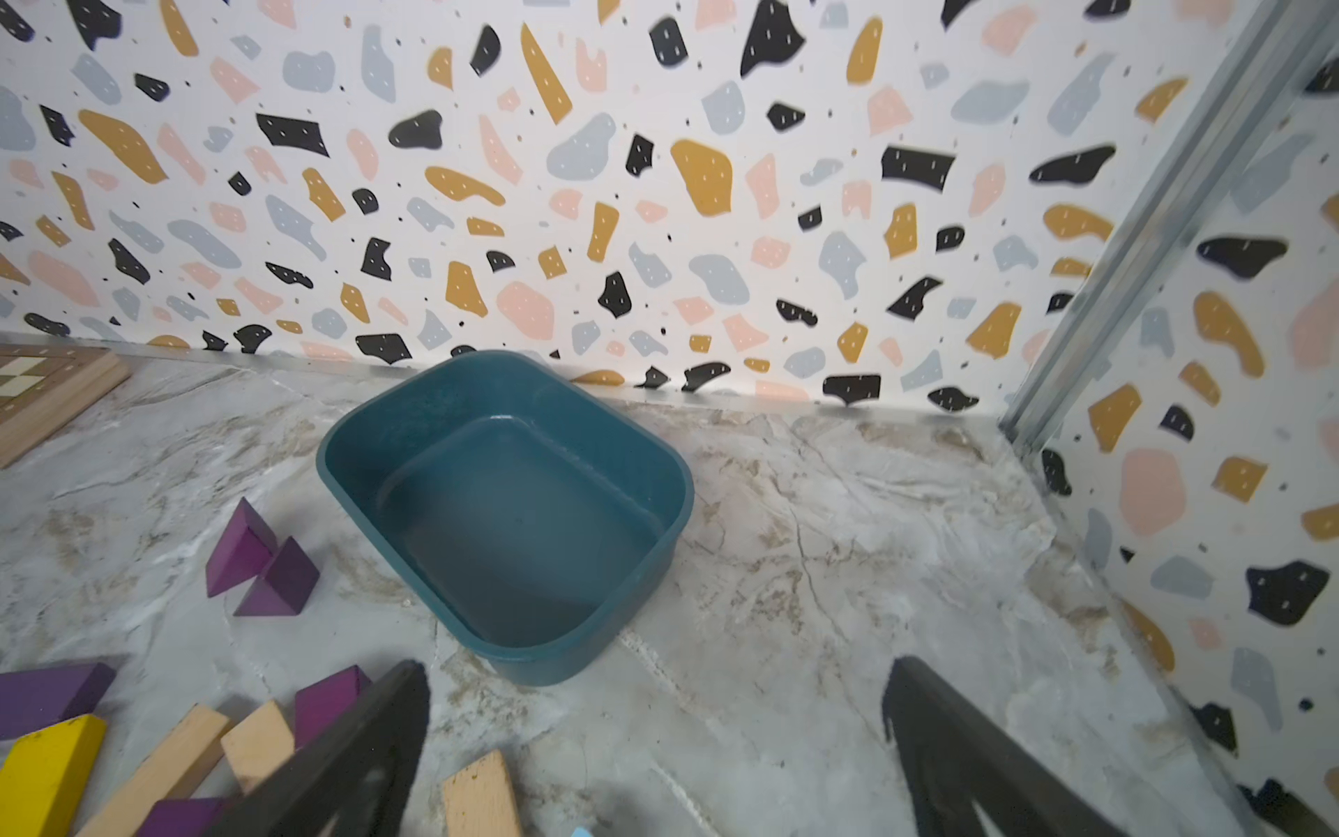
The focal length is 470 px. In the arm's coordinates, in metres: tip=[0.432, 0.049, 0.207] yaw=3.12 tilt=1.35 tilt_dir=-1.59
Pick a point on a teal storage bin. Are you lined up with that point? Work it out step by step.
Teal storage bin: at (523, 503)
Going straight down, the gripper lands: below the image
Error right in the image ≈ -0.109 m
Error up in the image ≈ 0.201 m
Image right, in the arm's axes = (cos(yaw), sin(yaw)) = (cos(3.12), sin(3.12)) = (-1.000, 0.022)
Image up, in the arm's axes = (-sin(yaw), cos(yaw)) = (-0.022, -1.000)
Move = error right × image right + error up × image up = -0.109 × (-1.000, 0.022) + 0.201 × (-0.022, -1.000) = (0.105, -0.203) m
Goal = tip + move = (0.432, 0.049) + (0.105, -0.203) = (0.537, -0.154) m
Length of the move = √(0.105² + (-0.203)²) = 0.229 m
Lined up (within 0.02 m)? 0.229 ≥ 0.02, so no
